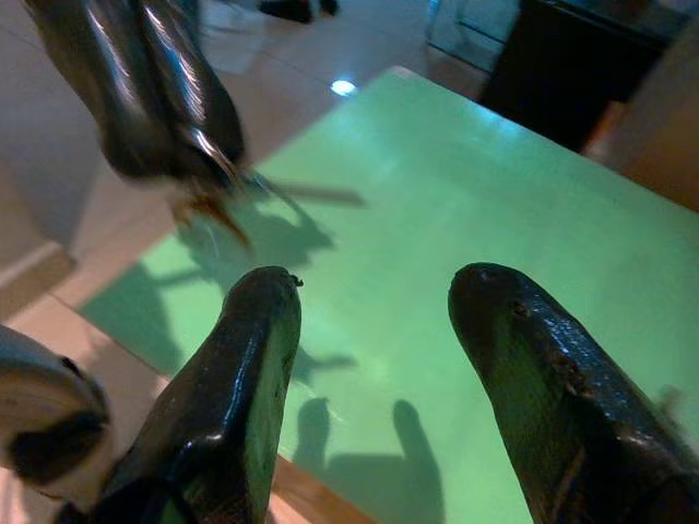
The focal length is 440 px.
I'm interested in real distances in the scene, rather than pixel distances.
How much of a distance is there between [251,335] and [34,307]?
94.4cm

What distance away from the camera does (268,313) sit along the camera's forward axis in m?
0.07

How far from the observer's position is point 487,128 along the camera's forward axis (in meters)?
0.45

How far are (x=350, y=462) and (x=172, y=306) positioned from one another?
13.8 cm

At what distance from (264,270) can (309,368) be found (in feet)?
0.58

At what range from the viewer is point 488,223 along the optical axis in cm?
36.2

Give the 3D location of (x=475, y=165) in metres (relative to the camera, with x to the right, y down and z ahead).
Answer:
(0.113, -0.085, 0.405)

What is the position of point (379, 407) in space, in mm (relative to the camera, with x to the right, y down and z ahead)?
(15, 87, 252)

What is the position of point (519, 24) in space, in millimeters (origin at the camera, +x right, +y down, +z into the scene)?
(307, -430, 808)

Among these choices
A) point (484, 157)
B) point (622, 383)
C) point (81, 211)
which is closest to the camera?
point (622, 383)

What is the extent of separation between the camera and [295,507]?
0.719ft

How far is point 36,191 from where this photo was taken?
91.3 centimetres

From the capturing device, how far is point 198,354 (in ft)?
0.22

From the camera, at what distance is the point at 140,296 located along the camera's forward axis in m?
0.27

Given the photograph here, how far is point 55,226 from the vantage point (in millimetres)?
880

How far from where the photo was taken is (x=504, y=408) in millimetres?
81

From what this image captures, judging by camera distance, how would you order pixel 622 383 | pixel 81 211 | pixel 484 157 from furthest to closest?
pixel 81 211 → pixel 484 157 → pixel 622 383

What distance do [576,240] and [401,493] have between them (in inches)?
10.12

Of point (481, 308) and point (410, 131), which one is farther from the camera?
point (410, 131)

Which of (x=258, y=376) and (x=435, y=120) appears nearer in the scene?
(x=258, y=376)

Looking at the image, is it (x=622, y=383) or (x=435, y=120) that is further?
(x=435, y=120)

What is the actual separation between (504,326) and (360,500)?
0.612 feet

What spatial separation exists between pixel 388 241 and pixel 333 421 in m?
0.14
